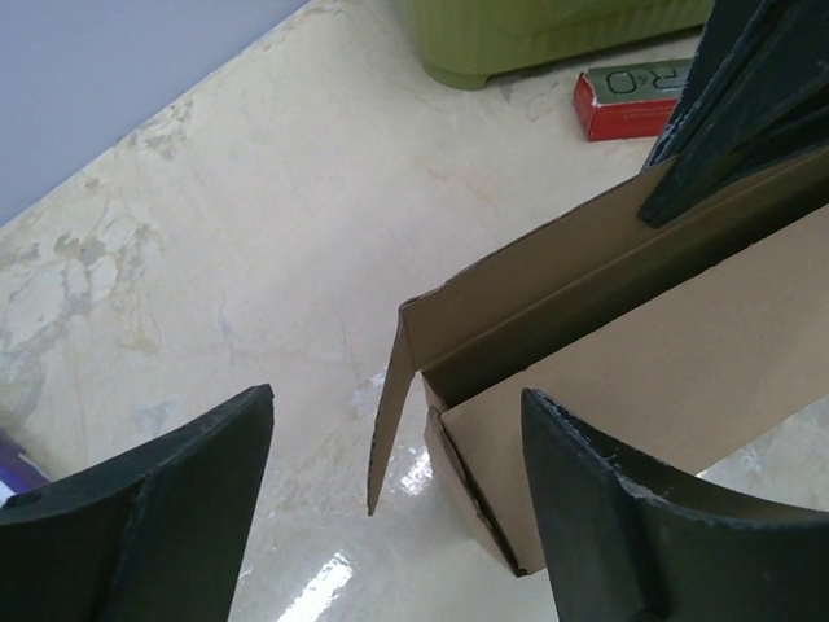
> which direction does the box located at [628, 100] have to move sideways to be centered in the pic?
left
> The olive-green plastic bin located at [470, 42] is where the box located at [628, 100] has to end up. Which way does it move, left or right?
left
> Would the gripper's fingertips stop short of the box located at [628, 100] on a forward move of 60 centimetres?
no
